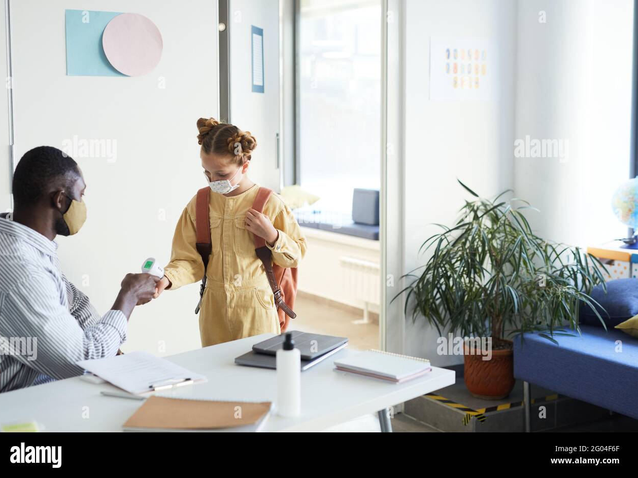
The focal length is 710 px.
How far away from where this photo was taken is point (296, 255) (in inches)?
107

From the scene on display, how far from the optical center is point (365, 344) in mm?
5221

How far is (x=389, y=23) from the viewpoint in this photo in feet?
12.7

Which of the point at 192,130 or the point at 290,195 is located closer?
the point at 192,130

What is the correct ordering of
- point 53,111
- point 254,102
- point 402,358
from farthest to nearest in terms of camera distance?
point 254,102 → point 53,111 → point 402,358

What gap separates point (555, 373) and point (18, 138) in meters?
2.72

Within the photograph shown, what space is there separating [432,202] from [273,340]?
2.06 metres

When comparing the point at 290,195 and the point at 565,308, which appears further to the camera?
the point at 290,195

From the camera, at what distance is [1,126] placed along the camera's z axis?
3.14 meters

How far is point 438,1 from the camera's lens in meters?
3.97

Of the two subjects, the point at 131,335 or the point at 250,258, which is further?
the point at 131,335

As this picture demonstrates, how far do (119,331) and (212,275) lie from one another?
0.64 meters

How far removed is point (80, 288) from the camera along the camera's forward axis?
341 centimetres

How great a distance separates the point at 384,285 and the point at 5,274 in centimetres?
237

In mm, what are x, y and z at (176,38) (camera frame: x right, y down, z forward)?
(-709, -997, 3535)

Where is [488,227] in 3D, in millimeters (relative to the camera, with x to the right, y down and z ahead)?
(916, -60, 3853)

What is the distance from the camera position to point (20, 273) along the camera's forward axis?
198cm

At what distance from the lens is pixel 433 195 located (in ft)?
13.4

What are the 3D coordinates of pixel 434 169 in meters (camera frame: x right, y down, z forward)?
(0.66, -0.40, 4.07)

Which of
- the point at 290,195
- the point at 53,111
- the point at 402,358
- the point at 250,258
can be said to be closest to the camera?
the point at 402,358

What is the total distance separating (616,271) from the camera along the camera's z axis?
412cm

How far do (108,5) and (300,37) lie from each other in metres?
3.13

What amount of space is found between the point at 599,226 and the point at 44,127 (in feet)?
10.9
